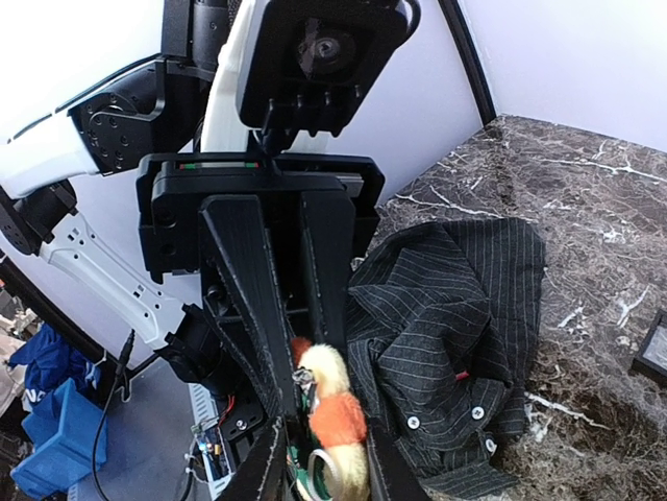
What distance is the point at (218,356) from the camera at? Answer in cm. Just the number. 42.7
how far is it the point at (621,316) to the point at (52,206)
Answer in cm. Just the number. 64.0
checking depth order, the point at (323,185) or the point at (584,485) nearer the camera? point at (323,185)
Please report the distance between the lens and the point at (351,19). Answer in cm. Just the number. 7.0
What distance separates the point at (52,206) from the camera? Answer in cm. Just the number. 31.4
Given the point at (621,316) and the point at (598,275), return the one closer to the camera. point at (621,316)
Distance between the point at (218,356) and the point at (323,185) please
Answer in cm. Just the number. 36.2
